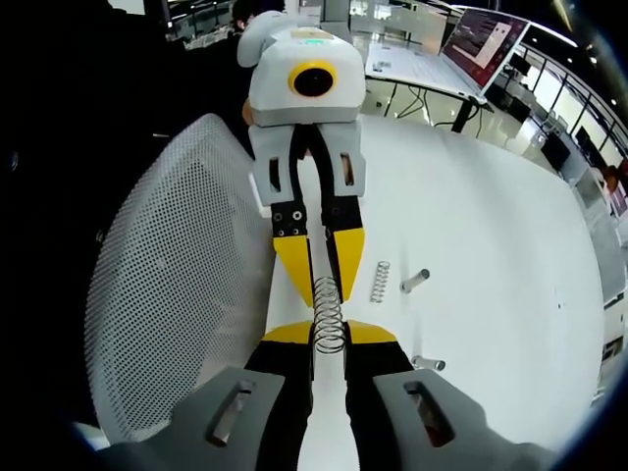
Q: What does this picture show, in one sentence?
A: It shows two yellow-tipped grippers at a metal spring above a white table, with a few small metal parts nearby.
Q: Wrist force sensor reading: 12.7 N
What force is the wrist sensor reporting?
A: 12.7 N
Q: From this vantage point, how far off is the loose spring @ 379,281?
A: 9.9 inches.
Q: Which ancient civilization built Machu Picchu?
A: The Inca
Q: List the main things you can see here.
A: Two grippers, springs, metal cylinders, white table, mesh-patterned object, laptop
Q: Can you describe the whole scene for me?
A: Two grippers with yellow tips meet over a white table, with a coiled metal spring between them. Another spring and two small metal cylinders lie on the table, and a pale mesh-patterned object stands to the left. An open laptop and bright windows can be seen in the background of what looks like an office.
